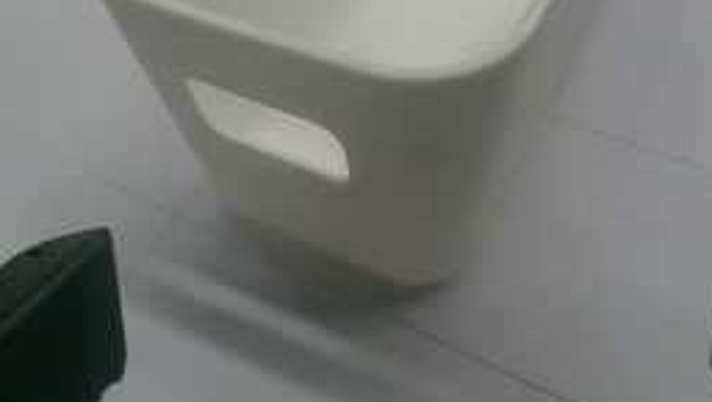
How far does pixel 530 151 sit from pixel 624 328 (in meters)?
0.07

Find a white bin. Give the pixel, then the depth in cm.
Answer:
(425, 184), 12.6 cm

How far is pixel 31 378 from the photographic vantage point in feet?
0.22

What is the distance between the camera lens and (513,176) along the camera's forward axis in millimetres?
203

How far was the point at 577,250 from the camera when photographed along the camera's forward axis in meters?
0.19

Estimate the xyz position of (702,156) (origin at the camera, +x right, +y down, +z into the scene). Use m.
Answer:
(0.117, -0.015, 0.203)

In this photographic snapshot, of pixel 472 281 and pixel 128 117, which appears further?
pixel 128 117

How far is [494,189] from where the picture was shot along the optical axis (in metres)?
0.16

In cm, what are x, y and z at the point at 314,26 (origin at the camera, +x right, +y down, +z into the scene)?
(-1.6, -6.5, 22.8)

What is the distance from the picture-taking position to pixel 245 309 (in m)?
0.18

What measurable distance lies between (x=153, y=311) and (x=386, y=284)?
73 mm

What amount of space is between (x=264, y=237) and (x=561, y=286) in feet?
0.31

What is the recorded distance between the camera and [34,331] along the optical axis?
6.7 cm

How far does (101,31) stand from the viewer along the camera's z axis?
25.9cm

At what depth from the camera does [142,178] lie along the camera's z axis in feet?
0.70

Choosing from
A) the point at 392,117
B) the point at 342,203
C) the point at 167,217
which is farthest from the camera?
the point at 167,217

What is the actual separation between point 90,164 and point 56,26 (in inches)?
3.27

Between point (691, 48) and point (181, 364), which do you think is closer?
point (181, 364)
